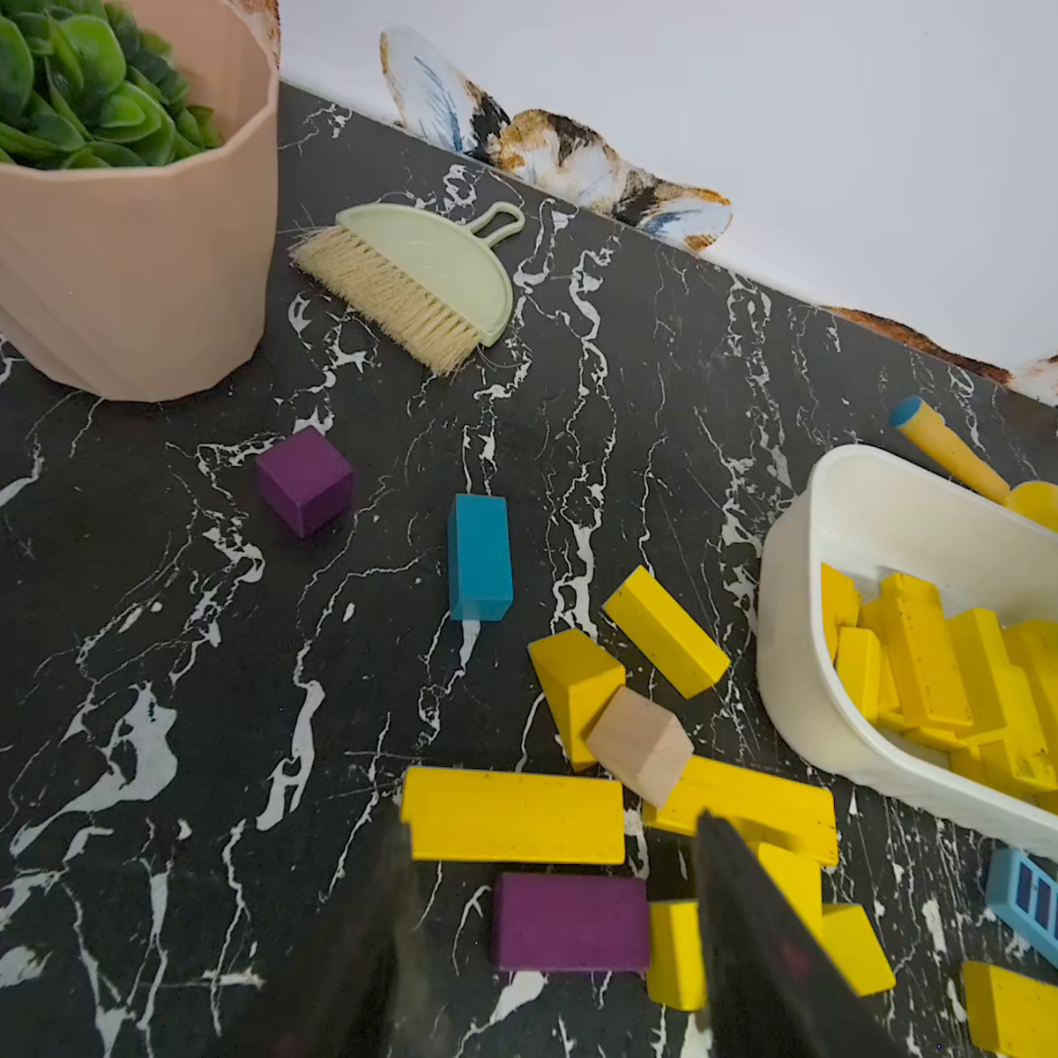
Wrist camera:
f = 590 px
To tow the yellow bar at (480, 817) over to the yellow cube at (644, 611), which way should the robot drag it, left or right?
Answer: Right.
Would the left-right distance between the yellow bar at (480, 817) and the yellow cube at (644, 611) start shrinking if the yellow bar at (480, 817) rolled toward the right of the picture?
Answer: Yes.
If the robot must leave behind whichever item appears nearer the bottom of the photo, which of the yellow cube at (644, 611) or the yellow bar at (480, 817) does it take?
Answer: The yellow cube.
